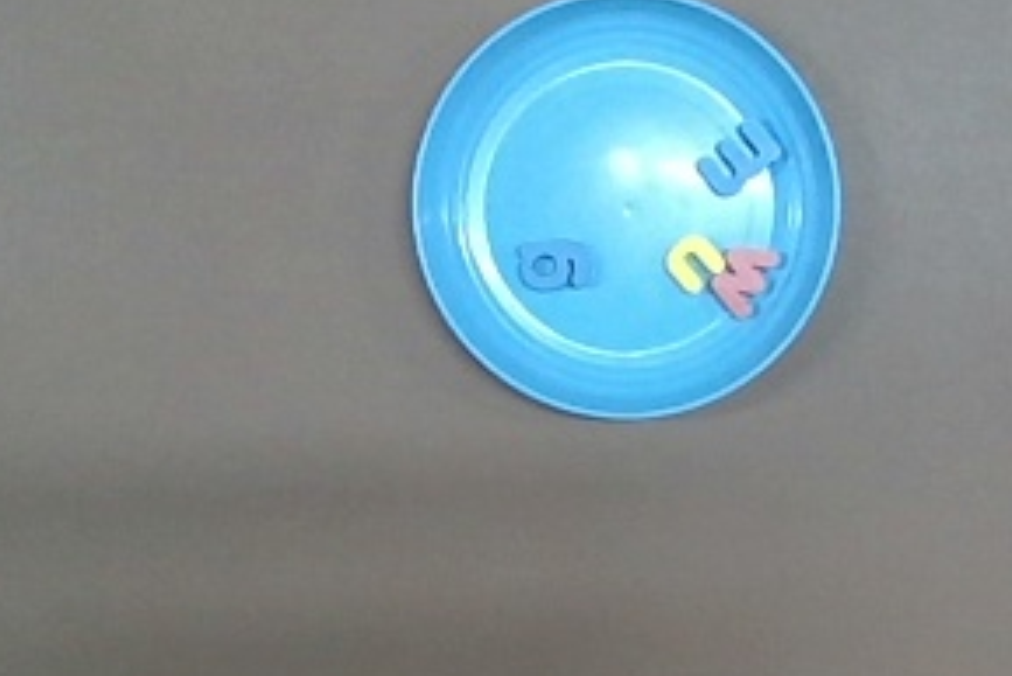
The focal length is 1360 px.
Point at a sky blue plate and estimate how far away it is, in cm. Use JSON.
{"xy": [628, 197], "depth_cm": 64.4}
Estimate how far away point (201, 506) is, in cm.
66.1
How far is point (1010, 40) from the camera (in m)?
0.64
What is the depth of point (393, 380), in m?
0.66
